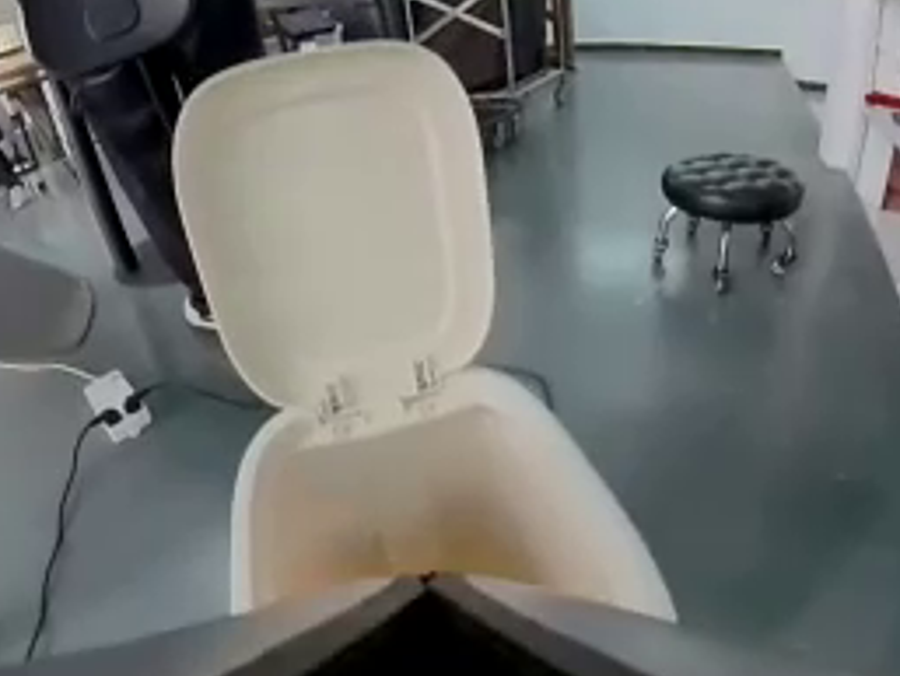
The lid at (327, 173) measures 7 in across.
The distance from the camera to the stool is 41 in.
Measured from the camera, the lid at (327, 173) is 13 in away.
